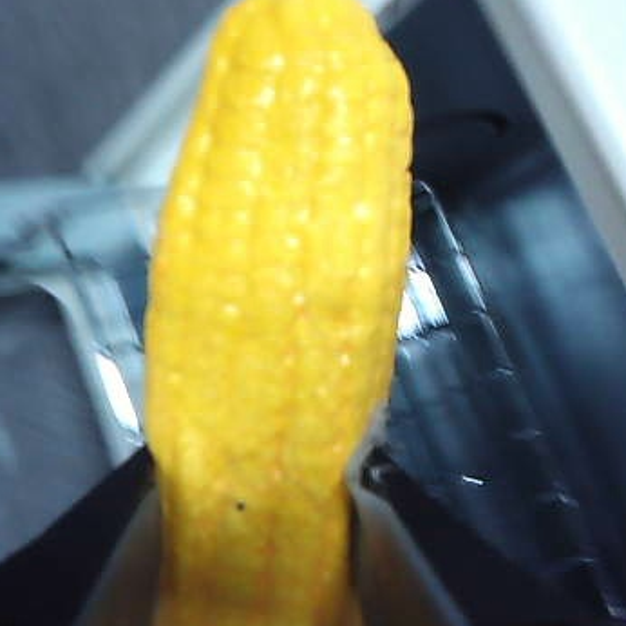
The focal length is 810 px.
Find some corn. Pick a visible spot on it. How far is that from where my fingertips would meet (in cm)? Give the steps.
Where the fingertips would meet: pixel (259, 465), depth ≈ 13.4 cm
Corn: pixel (284, 237), depth ≈ 10.8 cm
Forward = object depth − fingertip depth = 10.8 − 13.4 = -2.6 cm
Right of the fingertips ≈ 0.3 cm
Down from the fingertips ≈ -3.5 cm
Straight-line distance = √(forward² + right² + down²) = √((-2.6)² + 0.3² + (-3.5)²) = 4.4 cm
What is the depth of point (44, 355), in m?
0.290
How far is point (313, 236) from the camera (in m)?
0.108
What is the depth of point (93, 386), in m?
0.296
